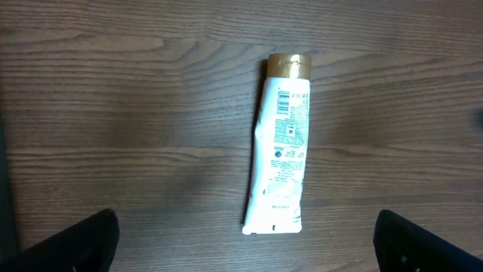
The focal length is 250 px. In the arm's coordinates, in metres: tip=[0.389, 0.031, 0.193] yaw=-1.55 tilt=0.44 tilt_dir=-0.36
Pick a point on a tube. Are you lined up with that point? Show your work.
Tube: pixel (272, 217)
Going straight down, the gripper lands at: (212, 156)
Offset right in the picture ≈ 0.070 m
Offset up in the picture ≈ -0.070 m
Picture right, in the arm's axes = (cos(yaw), sin(yaw)) = (cos(-1.55), sin(-1.55)) = (0.021, -1.000)
Picture up, in the arm's axes = (-sin(yaw), cos(yaw)) = (1.000, 0.021)
Move = offset right × picture right + offset up × picture up = 0.070 × (0.021, -1.000) + (-0.070) × (1.000, 0.021) = (-0.069, -0.071) m
New position = tip + move = (0.389, 0.031) + (-0.069, -0.071) = (0.320, -0.040) m
Distance to move = √((-0.069)² + (-0.071)²) = 0.099 m
Lined up (within 0.02 m)? 0.099 ≥ 0.02, so no
